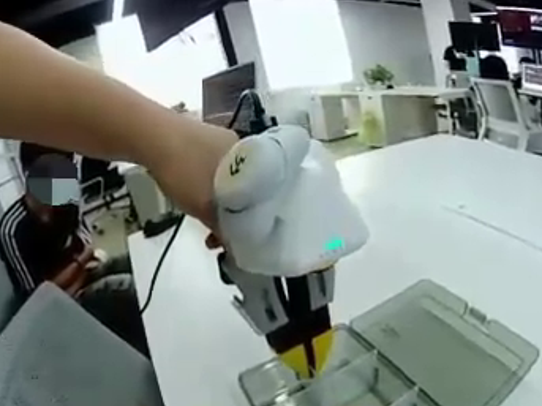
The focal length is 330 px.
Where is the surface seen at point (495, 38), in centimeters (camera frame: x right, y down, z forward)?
(246.8, -199.0, 277.4)

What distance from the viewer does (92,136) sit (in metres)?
0.203

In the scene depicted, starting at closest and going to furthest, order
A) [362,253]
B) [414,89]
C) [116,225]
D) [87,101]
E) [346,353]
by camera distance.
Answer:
1. [87,101]
2. [346,353]
3. [362,253]
4. [116,225]
5. [414,89]

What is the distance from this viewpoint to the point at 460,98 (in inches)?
141.18

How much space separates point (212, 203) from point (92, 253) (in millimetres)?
1194

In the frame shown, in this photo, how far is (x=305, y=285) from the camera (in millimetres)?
240

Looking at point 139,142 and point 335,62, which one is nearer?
point 139,142

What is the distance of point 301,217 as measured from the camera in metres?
0.159

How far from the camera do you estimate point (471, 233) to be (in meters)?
0.498

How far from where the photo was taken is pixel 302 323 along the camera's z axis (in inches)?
9.41

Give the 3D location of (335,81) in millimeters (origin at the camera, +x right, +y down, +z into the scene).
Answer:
(1018, -1957, 4984)

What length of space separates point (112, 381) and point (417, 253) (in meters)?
0.450

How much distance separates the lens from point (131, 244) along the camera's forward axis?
0.748m

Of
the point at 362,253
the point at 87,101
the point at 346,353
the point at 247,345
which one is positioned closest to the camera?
the point at 87,101

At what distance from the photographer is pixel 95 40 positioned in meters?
3.397

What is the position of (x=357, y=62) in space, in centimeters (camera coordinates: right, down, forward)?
(140.6, -234.8, 500.0)

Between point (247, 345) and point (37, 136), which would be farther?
point (247, 345)

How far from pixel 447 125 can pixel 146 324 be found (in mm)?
4374

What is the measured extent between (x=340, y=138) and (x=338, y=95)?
68.9 cm

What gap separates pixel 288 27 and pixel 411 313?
16.455 feet

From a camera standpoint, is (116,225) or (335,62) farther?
(335,62)

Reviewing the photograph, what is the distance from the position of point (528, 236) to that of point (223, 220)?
55.2 centimetres

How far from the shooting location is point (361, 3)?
474.1cm
